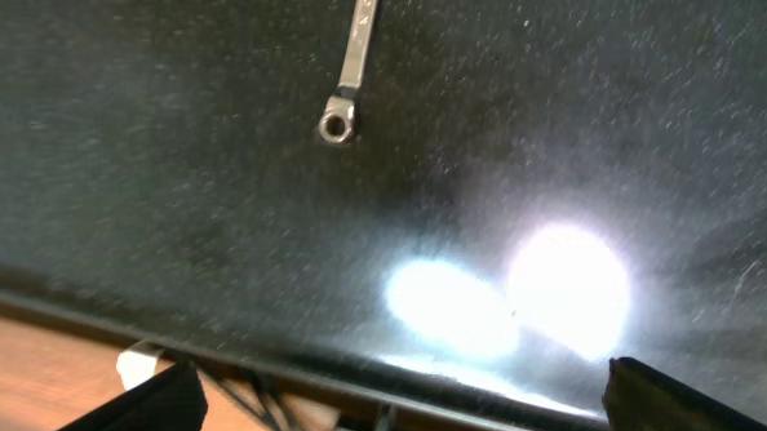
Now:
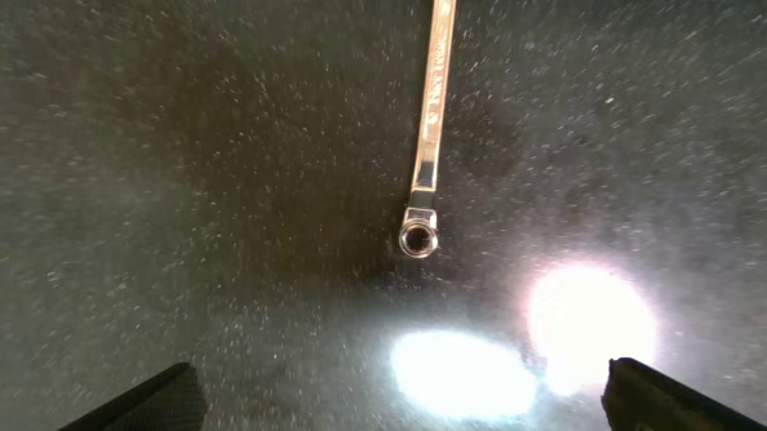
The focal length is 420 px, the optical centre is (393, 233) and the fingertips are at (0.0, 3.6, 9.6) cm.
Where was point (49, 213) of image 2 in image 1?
[32, 69]
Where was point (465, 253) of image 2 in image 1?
[381, 148]
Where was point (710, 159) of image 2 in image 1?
[607, 89]
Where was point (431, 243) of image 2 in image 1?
[346, 130]
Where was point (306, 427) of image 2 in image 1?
[235, 278]
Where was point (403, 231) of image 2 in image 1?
[324, 117]
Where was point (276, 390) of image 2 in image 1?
[214, 243]
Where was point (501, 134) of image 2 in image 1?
[425, 44]
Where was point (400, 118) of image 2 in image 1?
[339, 18]
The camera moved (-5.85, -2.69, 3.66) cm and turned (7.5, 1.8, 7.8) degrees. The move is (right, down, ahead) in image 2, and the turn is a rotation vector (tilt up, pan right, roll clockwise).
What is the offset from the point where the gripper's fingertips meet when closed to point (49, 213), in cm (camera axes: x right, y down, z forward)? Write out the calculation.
In image 1: (32, 69)
Lens distortion: small
Without the rotation = (32, 69) rotated by (-7.5, -1.8, -7.8) degrees = (6, 176)
Parallax in x = 6 − 49 = -43 px
Pixels from centre = 6 − 393 = -387 px
Depth = (focal length × move right − pixels from centre × move ahead) / parallax = (420 × (-5.85) − (-387) × 3.66) / (-43) = (-2457 − (-1416.42)) / (-43) = -1040.58 / (-43) = 24.2 cm
Right of the camera ≈ -20.1 cm
Down from the camera ≈ -1.2 cm
Offset = (right, down, depth) − fingertips = (-20.1, -1.2, 24.2) − (0.0, 3.6, 9.6) = (-20.1, -4.8, 14.6) cm
If I closed now, would that point be between the fingertips? no
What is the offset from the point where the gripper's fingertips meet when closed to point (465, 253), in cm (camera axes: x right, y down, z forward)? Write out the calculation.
In image 1: (381, 148)
Lens distortion: small
Without the rotation = (381, 148) rotated by (-7.5, -1.8, -7.8) degrees = (361, 207)
Parallax in x = 361 − 465 = -104 px
Pixels from centre = 361 − 393 = -32 px
Depth = (focal length × move right − pixels from centre × move ahead) / parallax = (420 × (-5.85) − (-32) × 3.66) / (-104) = (-2457 − (-117.12)) / (-104) = -2339.88 / (-104) = 22.5 cm
Right of the camera = (x − centre x) × depth / focal length = (465 − 393) × 22.5 / 420 = 3.9 cm
Down from the camera = (y − centre y) × depth / focal length = (253 − 233) × 22.5 / 420 = 1.1 cm
Offset = (right, down, depth) − fingertips = (3.9, 1.1, 22.5) − (0.0, 3.6, 9.6) = (3.9, -2.5, 12.9) cm
If I closed now, would that point be between the fingertips? no
